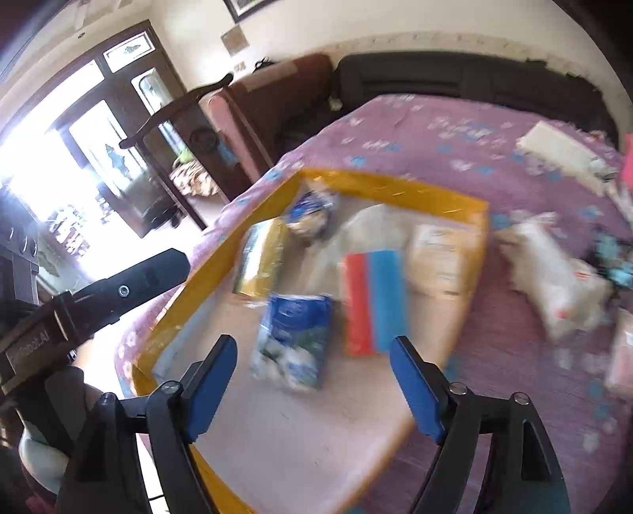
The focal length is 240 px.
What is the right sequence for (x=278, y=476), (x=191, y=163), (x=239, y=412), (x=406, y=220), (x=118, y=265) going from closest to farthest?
(x=278, y=476)
(x=239, y=412)
(x=406, y=220)
(x=191, y=163)
(x=118, y=265)

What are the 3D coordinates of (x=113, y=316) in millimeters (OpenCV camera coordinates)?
(-85, 19, 77)

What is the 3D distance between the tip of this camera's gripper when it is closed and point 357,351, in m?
0.05

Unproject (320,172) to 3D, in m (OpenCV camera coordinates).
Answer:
(0.009, -0.122, 0.279)

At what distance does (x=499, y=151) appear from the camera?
0.27m

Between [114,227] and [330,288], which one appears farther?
[114,227]

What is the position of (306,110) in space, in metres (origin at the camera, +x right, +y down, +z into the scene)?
(-0.040, -1.032, 1.294)

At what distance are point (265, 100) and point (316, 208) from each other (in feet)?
4.11

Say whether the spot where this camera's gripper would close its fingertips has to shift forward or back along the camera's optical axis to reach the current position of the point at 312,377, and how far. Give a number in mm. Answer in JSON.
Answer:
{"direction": "forward", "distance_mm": 24}

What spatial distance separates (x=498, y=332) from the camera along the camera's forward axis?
145 millimetres

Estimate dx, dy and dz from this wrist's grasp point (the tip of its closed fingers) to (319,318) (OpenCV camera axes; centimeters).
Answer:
(0.4, -0.3, 4.6)

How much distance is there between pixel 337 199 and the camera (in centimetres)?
25.3

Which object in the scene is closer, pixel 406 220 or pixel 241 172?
pixel 406 220

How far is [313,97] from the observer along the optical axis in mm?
1285

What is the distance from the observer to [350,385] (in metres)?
0.16

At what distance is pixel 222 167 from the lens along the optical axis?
74.3 cm

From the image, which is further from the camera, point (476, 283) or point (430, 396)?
point (476, 283)

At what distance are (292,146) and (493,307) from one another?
133.7 cm

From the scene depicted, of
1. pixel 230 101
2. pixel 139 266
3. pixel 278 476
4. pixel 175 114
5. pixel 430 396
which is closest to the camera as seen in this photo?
pixel 430 396

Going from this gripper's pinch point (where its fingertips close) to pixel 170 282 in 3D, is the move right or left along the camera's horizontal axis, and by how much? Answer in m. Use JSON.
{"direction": "left", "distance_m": 0.069}

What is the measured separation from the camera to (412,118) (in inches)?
15.84

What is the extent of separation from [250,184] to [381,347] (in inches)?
32.22

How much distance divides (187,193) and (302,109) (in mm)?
1405

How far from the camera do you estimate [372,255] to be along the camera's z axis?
0.615 ft

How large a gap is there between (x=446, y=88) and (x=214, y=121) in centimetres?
133.3

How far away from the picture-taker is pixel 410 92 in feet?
3.42

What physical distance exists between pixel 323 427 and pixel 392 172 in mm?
295
